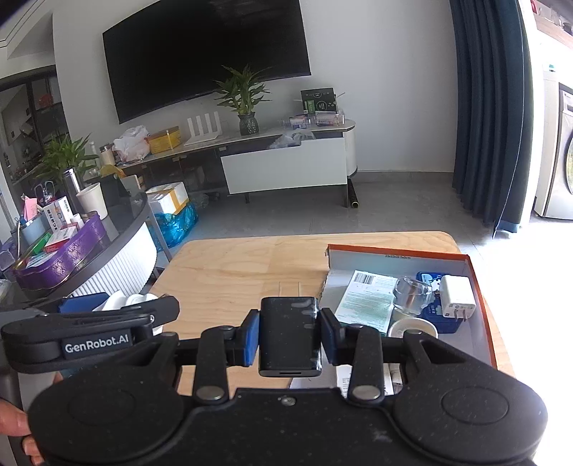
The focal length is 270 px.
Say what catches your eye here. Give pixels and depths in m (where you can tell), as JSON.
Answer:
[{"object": "small glass jar", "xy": [411, 290]}, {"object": "round dark side table", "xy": [107, 247], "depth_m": 0.517}, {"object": "white tape roll", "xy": [411, 324]}, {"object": "black rectangular power adapter", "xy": [290, 337], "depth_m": 0.118}, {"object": "white charger plug", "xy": [457, 297], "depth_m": 0.263}, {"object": "green-white carton", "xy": [369, 297], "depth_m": 0.325}]

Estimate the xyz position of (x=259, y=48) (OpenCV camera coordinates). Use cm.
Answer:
(-16.2, -111.9, 115.8)

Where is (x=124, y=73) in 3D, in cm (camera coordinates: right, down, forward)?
(-111.2, -120.7, 125.1)

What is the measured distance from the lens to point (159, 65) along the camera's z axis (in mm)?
1229

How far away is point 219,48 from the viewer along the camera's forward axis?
116.2 cm

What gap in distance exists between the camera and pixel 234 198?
1706 millimetres

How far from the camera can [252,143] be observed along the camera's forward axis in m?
1.254

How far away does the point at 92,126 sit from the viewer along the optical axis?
1530mm

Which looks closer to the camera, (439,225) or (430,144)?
(439,225)

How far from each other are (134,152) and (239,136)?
68.5 cm

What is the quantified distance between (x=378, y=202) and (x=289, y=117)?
2.371ft

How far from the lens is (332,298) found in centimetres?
37.7

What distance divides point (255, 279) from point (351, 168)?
101.7 centimetres

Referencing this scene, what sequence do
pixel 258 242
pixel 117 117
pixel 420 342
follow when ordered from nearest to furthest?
pixel 420 342
pixel 258 242
pixel 117 117

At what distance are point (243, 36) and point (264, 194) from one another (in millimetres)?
1005

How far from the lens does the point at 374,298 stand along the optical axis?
1.057ft

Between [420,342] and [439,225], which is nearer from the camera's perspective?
[420,342]

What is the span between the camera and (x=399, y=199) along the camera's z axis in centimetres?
139.2
